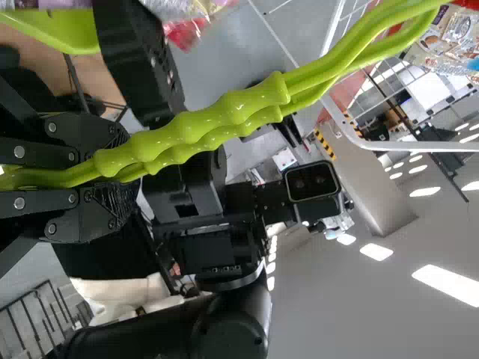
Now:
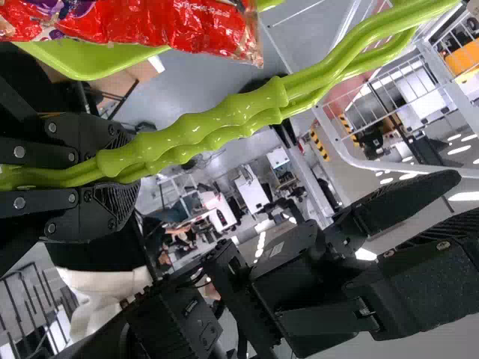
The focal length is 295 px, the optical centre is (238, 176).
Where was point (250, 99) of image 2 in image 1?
moved
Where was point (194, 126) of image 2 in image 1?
moved
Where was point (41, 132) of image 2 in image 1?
on the gripper
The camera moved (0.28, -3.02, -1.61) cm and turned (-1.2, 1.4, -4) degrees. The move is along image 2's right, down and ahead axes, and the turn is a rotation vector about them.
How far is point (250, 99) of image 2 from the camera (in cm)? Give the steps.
Same point in image 1: it moved, so can't triangulate
Depth by eye: about 13.4 cm
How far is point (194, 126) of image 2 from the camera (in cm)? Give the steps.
Same point in image 1: it moved, so can't triangulate
Depth by eye: about 13.8 cm
